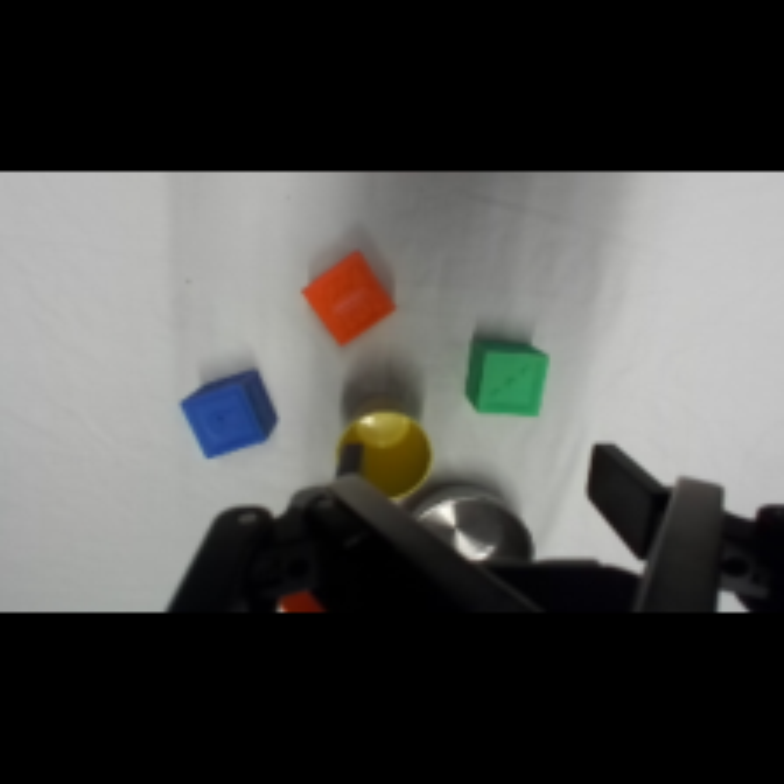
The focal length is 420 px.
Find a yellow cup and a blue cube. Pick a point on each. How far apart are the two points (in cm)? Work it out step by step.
Yellow cup: pixel (383, 453), depth ≈ 42.0 cm
Blue cube: pixel (229, 414), depth ≈ 36.4 cm
Difference in the image plane ≈ 13.7 cm
Depth difference = 42.0 − 36.4 = 5.6 cm
Distance = √(difference in the image plane² + depth difference²) = √(13.7² + 5.6²) = 14.8 cm
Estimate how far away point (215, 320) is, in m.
0.39
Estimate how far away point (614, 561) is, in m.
0.49
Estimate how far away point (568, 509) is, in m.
0.47
